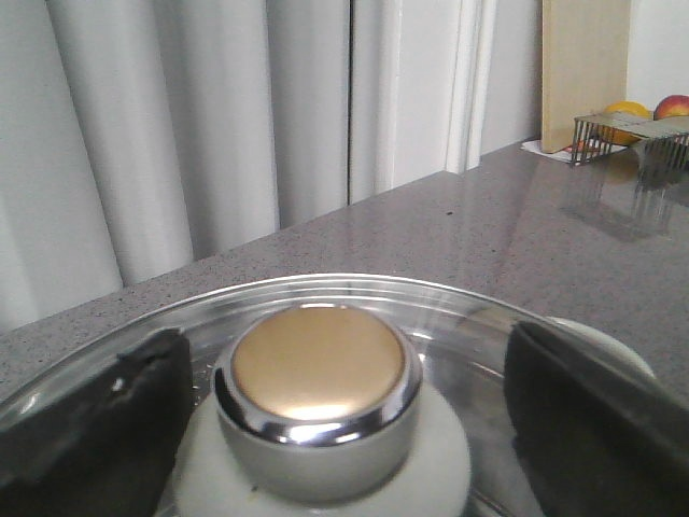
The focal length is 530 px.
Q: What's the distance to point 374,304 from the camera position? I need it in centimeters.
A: 24.3 cm
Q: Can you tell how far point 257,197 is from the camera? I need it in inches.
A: 23.6 in
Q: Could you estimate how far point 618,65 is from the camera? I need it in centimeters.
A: 98.7 cm
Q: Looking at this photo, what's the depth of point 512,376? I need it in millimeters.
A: 109 mm
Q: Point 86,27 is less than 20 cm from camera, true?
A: No
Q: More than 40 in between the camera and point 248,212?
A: No
